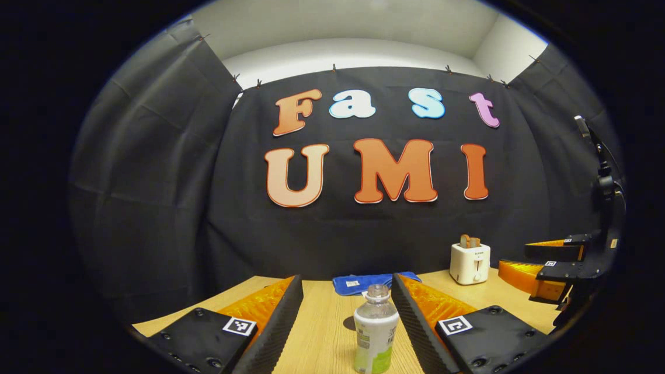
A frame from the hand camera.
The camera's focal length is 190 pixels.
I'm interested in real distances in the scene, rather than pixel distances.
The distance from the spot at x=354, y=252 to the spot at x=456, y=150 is 0.68 m.
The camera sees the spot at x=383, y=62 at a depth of 1.05 m.
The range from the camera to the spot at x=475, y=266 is 0.44 m.
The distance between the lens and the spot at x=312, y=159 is 0.79 m.
